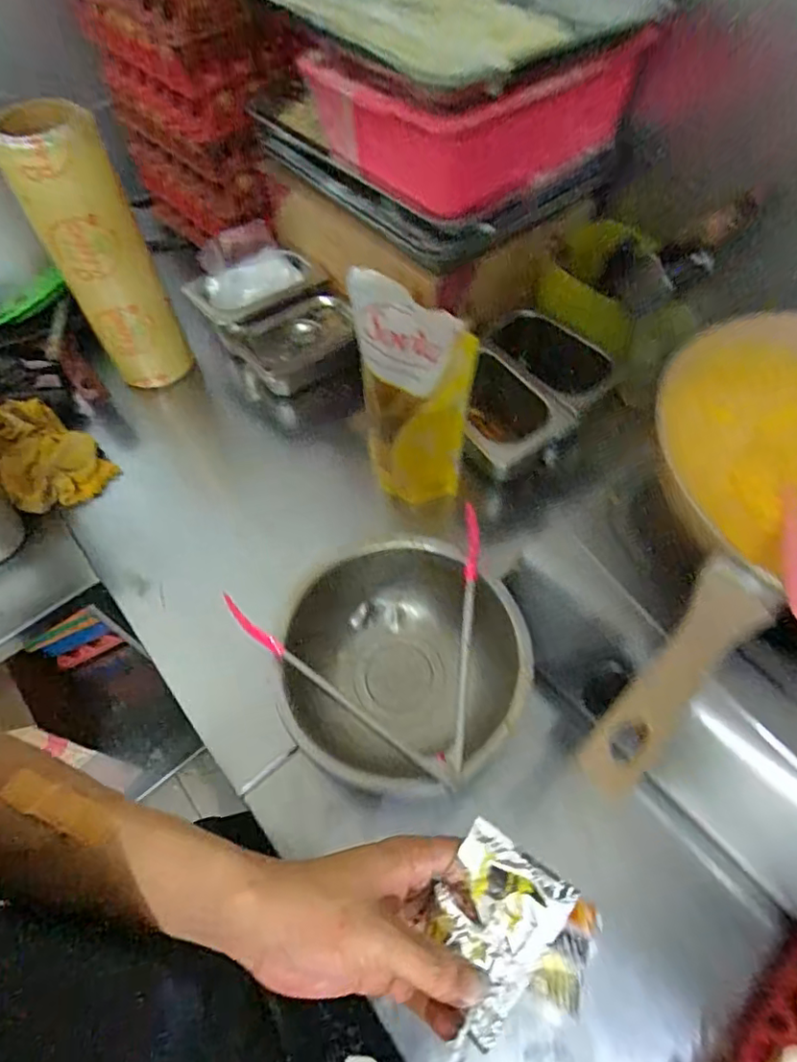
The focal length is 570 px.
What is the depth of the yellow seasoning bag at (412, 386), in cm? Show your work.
Edges: (382, 274), (413, 506)
True span ≈ 24.2 cm
Span in pixels = √((413 − 382)² + (506 − 274)²) = 234 px
Distance from the camera = focal length × true span / span in pixels = 570 × 24.2 / 234 = 58.9 cm
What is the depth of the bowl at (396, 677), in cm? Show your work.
Edges: (406, 538), (406, 798)
True span ≈ 24.7 cm
Span in pixels = 798 − 538 = 260 px
Distance from the camera = focal length × true span / span in pixels = 570 × 24.7 / 260 = 54.1 cm
